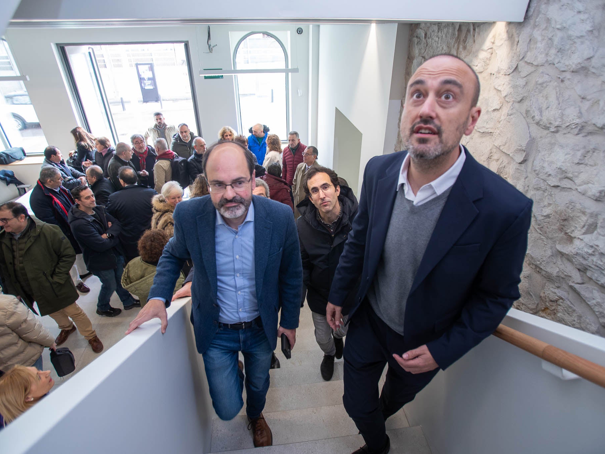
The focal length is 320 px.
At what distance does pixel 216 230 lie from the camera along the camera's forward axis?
155cm

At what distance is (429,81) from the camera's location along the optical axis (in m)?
1.12

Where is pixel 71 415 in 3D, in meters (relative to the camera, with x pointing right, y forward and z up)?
(-0.61, 0.82, -0.50)

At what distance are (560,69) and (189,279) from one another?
6.86 feet

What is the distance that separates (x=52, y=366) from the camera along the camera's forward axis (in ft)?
9.45

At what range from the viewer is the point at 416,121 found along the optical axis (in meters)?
1.14

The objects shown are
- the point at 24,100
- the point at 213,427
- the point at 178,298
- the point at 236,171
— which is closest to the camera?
the point at 236,171

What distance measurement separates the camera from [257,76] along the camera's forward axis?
8382 mm

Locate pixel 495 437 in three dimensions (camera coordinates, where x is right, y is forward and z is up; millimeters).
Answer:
(814, 1383, -888)

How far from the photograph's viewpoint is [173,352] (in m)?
1.46

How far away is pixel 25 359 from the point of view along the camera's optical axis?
2.05 m

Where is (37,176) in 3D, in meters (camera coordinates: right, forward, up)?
(-6.33, 7.40, 1.20)

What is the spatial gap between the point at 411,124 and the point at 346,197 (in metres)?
1.00

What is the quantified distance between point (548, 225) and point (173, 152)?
484 cm

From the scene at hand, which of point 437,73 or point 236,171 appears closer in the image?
point 437,73

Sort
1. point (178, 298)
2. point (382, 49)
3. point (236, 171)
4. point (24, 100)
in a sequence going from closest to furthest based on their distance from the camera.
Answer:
point (236, 171) → point (178, 298) → point (382, 49) → point (24, 100)

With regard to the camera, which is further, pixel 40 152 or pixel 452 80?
pixel 40 152

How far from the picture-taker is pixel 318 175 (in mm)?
1999

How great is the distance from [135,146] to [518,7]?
16.5ft

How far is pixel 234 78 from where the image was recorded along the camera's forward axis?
7.84 metres

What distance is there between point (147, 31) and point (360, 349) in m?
8.49

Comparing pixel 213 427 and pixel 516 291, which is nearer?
pixel 516 291

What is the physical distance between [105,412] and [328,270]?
1377 millimetres
